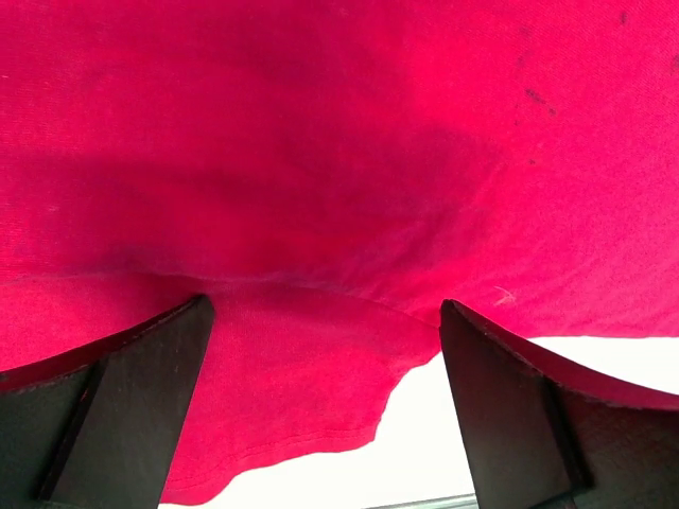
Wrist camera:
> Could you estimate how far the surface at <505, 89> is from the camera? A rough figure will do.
About 13 cm from the camera.
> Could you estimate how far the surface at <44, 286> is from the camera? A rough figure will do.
About 13 cm from the camera.
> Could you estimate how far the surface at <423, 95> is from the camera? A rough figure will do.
About 12 cm from the camera.
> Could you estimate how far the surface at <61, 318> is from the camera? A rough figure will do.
About 14 cm from the camera.
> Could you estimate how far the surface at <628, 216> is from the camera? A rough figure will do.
About 18 cm from the camera.
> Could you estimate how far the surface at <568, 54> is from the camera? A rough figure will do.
About 13 cm from the camera.
